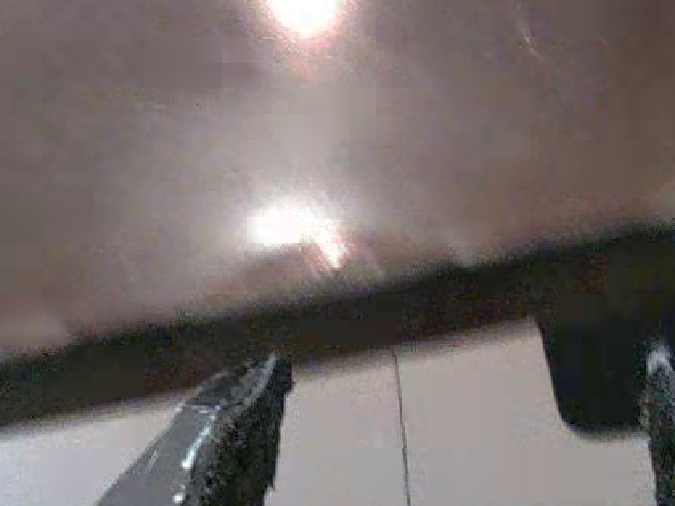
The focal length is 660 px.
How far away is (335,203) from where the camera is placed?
0.125m

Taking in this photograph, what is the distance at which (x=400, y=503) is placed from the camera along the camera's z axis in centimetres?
78.1

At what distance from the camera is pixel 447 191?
123 mm

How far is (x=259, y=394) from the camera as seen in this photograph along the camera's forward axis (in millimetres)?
86

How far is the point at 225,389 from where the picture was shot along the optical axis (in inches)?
3.36

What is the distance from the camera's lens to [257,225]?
125 mm

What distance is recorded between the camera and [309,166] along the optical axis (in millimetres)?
127
